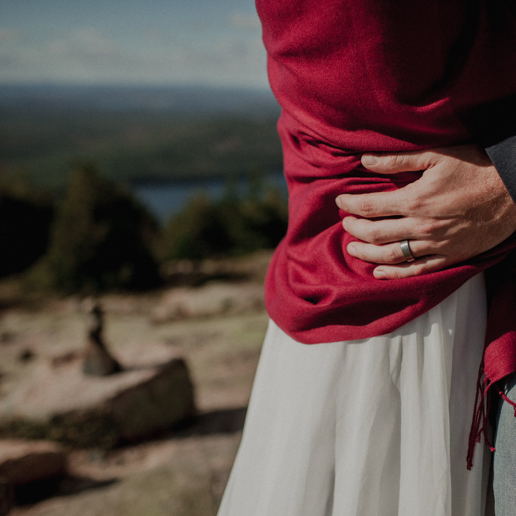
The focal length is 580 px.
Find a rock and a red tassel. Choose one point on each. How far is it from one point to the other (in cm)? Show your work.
Rock: at (93, 402), depth ≈ 216.7 cm
Red tassel: at (484, 414), depth ≈ 73.4 cm
Offset across the image ≈ 114.8 cm
Depth offset = 216.7 − 73.4 = 143.3 cm
Straight-line distance = √(offset across the image² + depth offset²) = √(114.8² + 143.3²) = 183.6 cm
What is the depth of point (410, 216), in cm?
68.1
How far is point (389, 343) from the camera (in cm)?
71.2
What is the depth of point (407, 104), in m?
0.627
